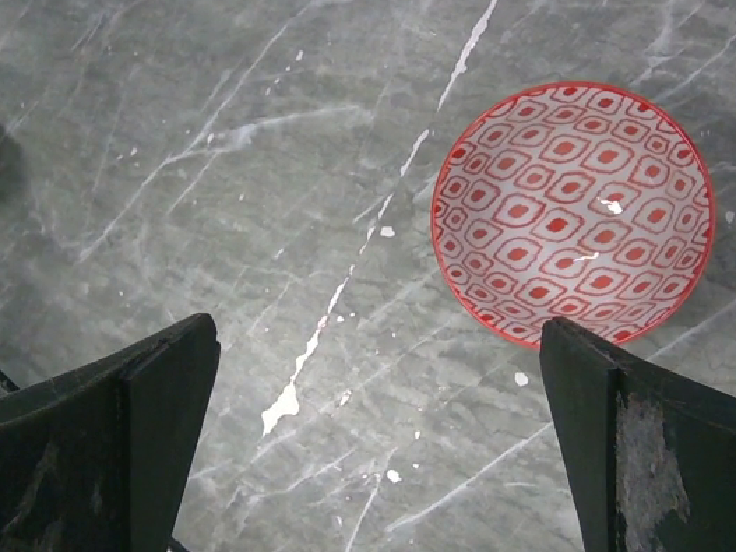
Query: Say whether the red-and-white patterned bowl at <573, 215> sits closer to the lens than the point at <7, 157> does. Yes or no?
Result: yes
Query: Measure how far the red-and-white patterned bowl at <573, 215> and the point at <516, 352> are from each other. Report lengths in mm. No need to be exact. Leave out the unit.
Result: 79
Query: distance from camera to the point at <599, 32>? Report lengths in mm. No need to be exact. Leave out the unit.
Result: 277
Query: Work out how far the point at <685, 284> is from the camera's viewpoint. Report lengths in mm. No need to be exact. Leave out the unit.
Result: 213
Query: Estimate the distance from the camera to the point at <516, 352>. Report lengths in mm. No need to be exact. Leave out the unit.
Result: 293
